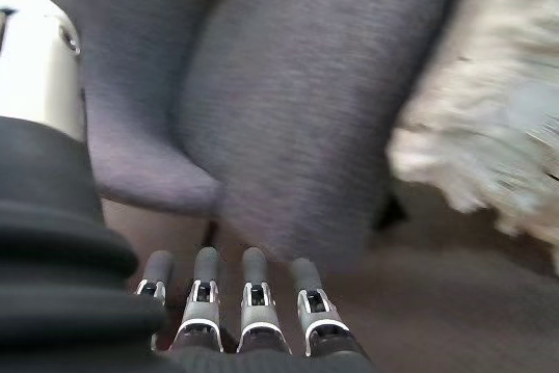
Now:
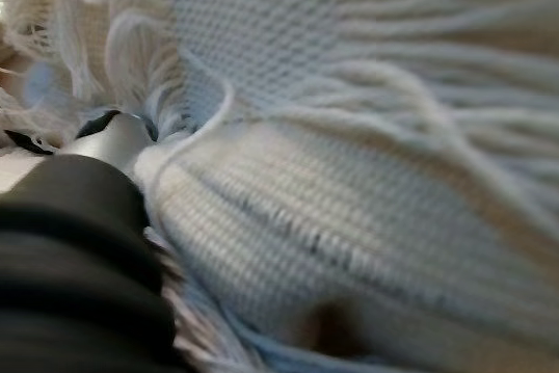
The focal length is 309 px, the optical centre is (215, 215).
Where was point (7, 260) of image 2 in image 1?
out of view
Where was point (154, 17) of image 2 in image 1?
out of view
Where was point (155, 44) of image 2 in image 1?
out of view
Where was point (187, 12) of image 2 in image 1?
out of view
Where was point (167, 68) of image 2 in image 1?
out of view
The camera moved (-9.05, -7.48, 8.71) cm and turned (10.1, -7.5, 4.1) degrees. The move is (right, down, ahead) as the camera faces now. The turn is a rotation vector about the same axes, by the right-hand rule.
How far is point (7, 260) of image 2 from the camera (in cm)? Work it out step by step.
Same point in image 1: out of view, so can't triangulate
Estimated depth ~ 4.6 cm
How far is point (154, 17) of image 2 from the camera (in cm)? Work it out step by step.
Same point in image 1: out of view, so can't triangulate
Estimated depth ~ 8.1 cm
